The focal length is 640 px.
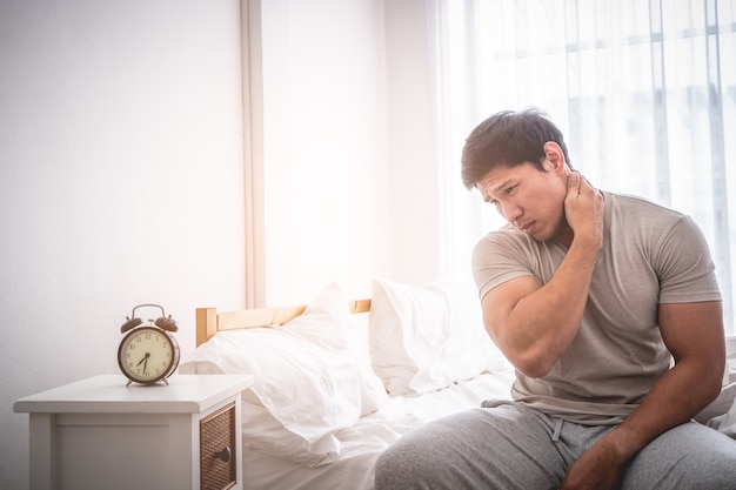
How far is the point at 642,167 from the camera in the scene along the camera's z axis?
10.9 feet

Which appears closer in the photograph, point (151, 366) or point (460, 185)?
point (151, 366)

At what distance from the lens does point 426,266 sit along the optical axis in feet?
12.2

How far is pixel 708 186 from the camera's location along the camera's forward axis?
10.6 ft

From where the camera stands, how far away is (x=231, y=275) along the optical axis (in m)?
2.22

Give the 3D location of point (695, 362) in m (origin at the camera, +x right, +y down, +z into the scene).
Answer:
(0.62, 0.22, 1.20)

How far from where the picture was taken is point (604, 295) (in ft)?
4.26

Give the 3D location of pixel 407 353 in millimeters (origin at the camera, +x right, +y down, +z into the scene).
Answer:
(141, 387, 2285)

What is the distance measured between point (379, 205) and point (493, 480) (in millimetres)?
2621

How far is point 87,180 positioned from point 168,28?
62 cm

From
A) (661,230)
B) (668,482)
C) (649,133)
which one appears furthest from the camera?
(649,133)

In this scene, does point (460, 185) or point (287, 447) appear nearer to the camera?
point (287, 447)

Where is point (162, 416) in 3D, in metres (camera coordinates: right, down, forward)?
(-0.38, 0.31, 1.17)

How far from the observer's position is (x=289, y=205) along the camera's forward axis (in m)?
2.53

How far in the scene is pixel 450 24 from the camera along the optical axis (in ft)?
12.1

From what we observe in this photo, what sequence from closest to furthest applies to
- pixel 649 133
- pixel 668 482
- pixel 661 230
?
pixel 668 482 → pixel 661 230 → pixel 649 133

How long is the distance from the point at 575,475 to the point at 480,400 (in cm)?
102

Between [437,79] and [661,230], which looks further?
[437,79]

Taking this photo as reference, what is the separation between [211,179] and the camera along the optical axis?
2119mm

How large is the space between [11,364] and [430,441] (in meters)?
0.90

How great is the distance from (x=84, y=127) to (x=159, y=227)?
0.37 meters

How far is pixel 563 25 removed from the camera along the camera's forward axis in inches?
136

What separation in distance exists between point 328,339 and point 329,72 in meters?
1.63
